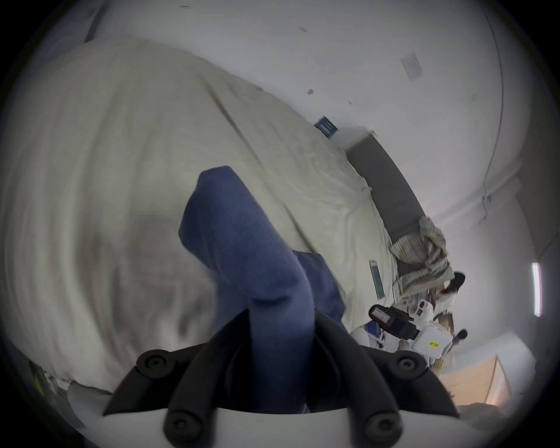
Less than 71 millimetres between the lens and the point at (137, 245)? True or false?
False.

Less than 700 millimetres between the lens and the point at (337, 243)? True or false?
True.

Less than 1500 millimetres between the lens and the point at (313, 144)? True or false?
True.

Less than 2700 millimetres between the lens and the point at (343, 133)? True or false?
True.

